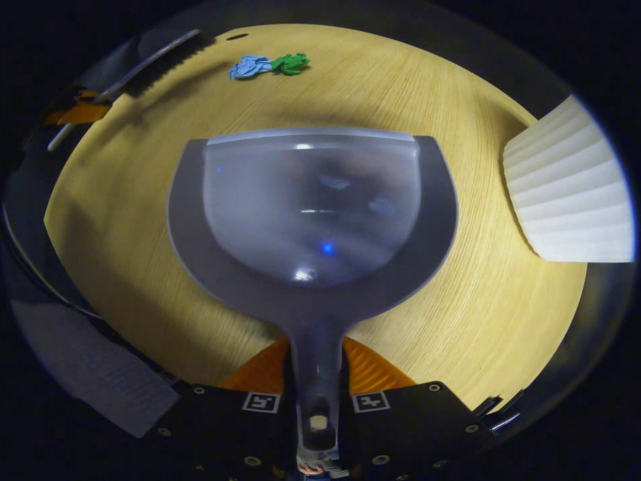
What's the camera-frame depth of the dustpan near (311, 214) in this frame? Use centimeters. 15.9cm
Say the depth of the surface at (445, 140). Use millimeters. 189mm
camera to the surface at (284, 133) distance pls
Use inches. 5.8in
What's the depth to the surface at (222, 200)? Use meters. 0.155m
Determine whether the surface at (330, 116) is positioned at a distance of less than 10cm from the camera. No
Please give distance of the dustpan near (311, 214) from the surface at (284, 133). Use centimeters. 7.8cm
